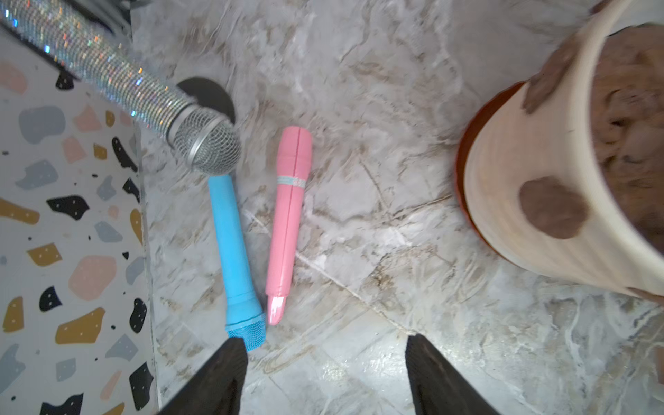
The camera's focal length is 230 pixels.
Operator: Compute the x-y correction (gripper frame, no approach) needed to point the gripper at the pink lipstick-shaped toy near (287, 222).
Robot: 50 mm left and 49 mm down
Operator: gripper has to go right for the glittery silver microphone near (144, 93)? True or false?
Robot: false
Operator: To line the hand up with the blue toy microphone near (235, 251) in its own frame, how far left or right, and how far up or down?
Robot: 118 mm left and 85 mm down
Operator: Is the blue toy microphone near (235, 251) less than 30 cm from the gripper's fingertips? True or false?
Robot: true
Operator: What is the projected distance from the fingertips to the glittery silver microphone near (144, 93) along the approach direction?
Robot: 128 mm
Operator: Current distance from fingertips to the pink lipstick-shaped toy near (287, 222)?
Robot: 205 mm
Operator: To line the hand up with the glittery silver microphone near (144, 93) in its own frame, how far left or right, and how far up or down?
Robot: 135 mm left and 86 mm up
